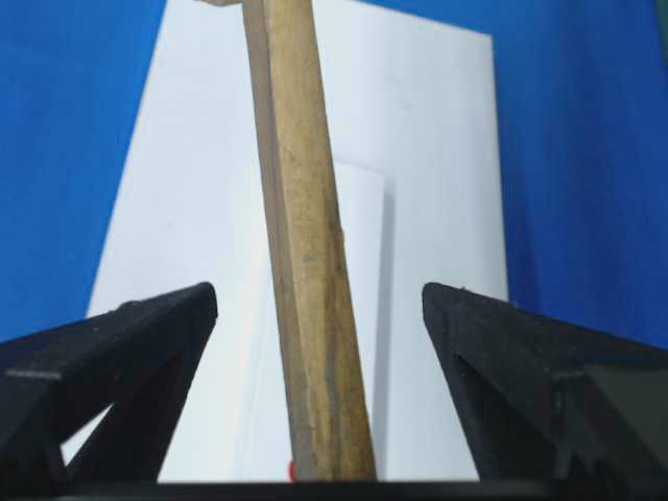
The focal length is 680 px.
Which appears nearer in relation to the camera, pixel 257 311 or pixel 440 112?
pixel 257 311

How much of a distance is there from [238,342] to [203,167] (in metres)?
0.103

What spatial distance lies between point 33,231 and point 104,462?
251 millimetres

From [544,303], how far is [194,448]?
0.695 feet

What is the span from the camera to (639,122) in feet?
1.576

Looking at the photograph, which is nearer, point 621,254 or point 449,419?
point 449,419

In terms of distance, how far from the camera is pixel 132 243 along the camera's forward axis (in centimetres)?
34.5

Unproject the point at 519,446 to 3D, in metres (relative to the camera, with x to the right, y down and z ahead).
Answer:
(0.033, 0.033, 0.119)

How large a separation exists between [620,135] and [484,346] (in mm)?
409

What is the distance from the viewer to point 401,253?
1.252ft

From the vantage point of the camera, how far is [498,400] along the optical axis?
0.127m

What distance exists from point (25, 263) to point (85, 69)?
125mm

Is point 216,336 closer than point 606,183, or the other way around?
point 216,336

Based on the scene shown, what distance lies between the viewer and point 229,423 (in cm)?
31.7

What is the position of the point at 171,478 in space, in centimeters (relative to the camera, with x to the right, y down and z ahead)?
(-7.1, 9.8, 30.3)

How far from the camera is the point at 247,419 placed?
12.48 inches

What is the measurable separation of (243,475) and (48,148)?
19.9cm

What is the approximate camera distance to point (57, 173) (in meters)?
0.355

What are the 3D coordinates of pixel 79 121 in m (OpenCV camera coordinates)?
(-0.137, -0.076, 0.372)

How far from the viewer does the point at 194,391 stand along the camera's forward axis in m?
0.321

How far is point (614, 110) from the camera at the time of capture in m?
0.479
